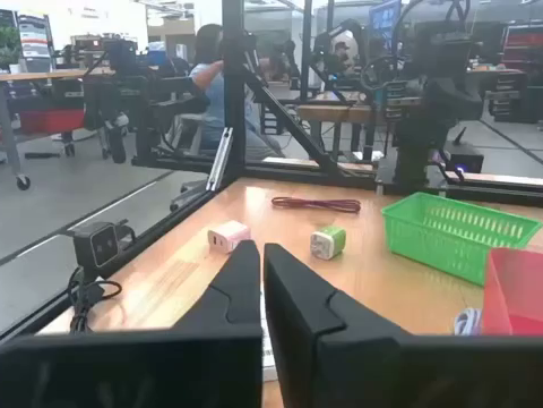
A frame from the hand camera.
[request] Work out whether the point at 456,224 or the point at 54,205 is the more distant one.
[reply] point at 54,205
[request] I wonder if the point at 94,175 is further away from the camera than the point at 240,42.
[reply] yes
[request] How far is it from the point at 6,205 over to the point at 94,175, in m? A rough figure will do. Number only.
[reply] 0.9
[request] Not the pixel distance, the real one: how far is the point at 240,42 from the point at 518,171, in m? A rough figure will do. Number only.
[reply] 3.5
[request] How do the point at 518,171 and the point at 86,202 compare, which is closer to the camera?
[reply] point at 86,202
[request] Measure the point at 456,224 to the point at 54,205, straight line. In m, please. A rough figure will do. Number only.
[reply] 3.0
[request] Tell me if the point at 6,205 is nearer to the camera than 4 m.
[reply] yes
